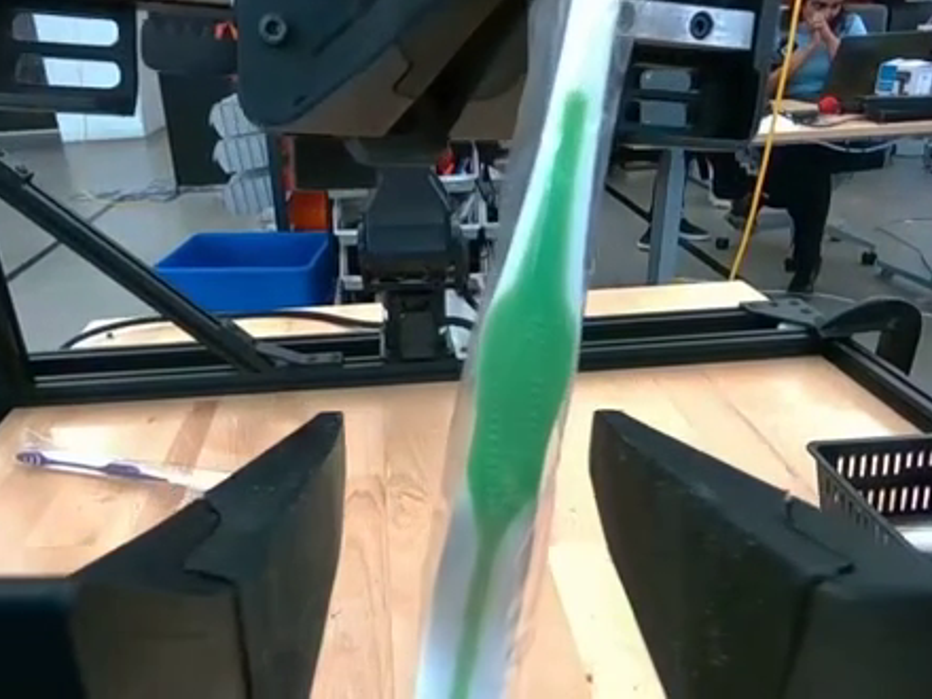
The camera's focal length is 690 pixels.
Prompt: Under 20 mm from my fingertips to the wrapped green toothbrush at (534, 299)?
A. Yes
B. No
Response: B

